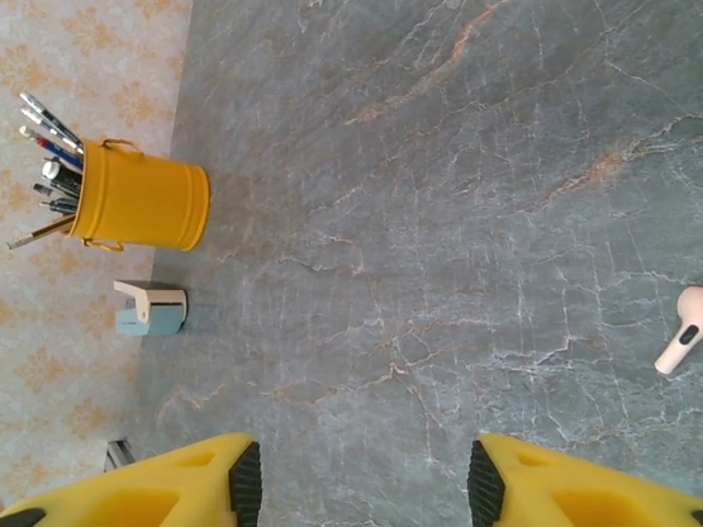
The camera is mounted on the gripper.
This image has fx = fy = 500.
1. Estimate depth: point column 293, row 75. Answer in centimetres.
It's roughly 40.1 cm from the lens.
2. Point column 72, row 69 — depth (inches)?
I'd say 24.0 in.
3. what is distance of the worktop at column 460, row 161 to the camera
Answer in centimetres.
It's about 25.8 cm away.
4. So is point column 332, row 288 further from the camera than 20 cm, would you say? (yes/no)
Yes.
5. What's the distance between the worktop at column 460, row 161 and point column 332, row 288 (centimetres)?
Somewhere around 12.3 cm.
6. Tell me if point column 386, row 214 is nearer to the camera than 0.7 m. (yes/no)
Yes.
